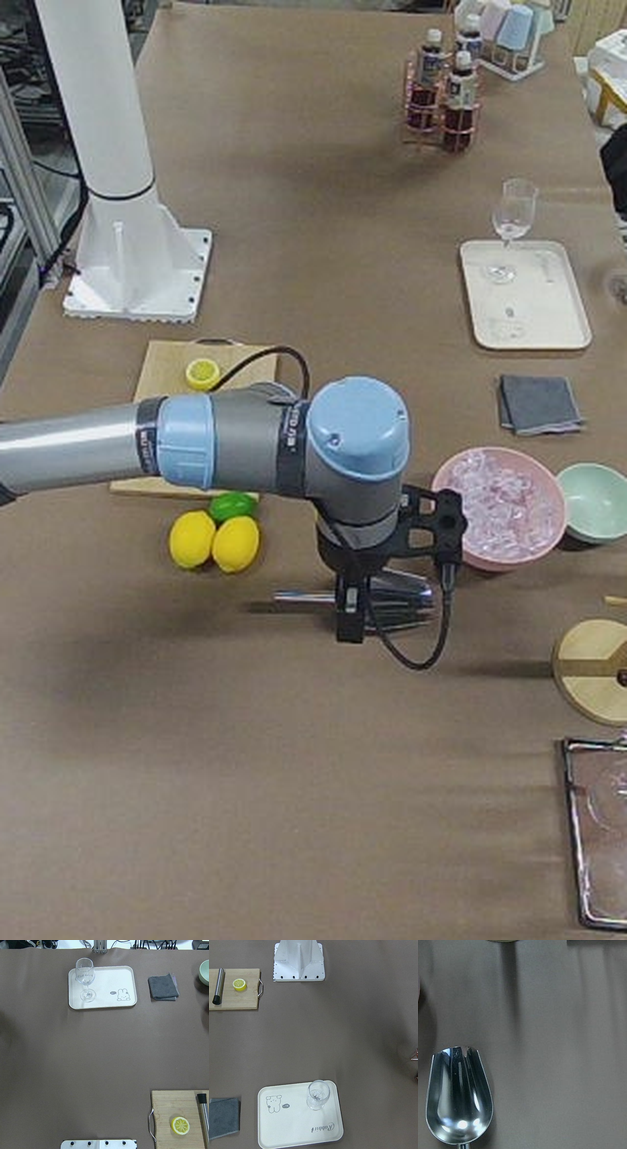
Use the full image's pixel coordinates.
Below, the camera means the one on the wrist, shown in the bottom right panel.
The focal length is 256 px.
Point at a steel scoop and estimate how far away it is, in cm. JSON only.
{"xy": [459, 1100], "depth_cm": 38.4}
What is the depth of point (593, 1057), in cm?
40.9
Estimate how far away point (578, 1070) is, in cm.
40.9
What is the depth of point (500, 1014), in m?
0.413
